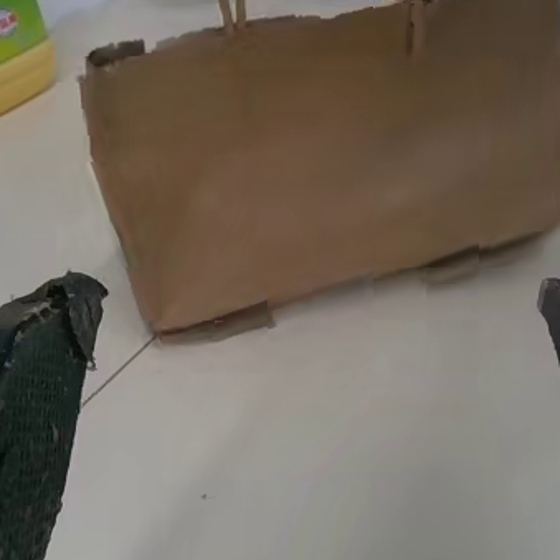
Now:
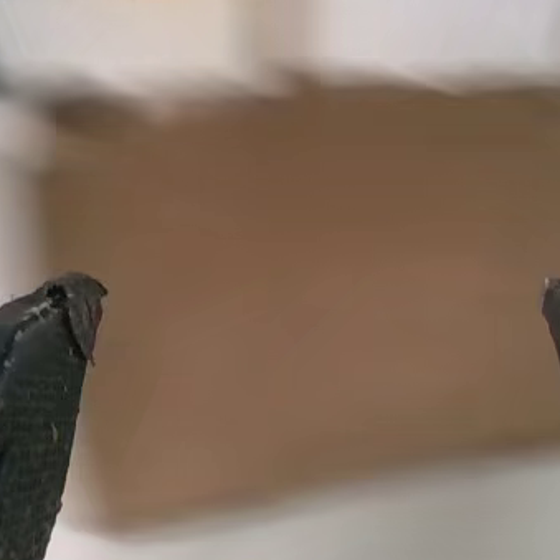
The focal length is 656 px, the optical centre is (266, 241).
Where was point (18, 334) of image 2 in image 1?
on the gripper
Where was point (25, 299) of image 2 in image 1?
on the gripper
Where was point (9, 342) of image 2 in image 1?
on the gripper
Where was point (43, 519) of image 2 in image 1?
on the gripper
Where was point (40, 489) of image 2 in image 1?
on the gripper
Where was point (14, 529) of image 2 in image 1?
on the gripper
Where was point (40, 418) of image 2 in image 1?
on the gripper
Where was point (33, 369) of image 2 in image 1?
on the gripper
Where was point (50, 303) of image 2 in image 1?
on the gripper
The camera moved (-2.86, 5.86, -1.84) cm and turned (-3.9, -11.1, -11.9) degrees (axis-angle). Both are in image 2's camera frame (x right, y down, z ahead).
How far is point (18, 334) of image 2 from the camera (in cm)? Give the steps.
Match in image 1: it moves with the camera, so can't triangulate
Estimated depth ≈ 7.5 cm
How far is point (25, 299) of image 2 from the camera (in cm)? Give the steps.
Match in image 1: it moves with the camera, so can't triangulate
Estimated depth ≈ 9.1 cm
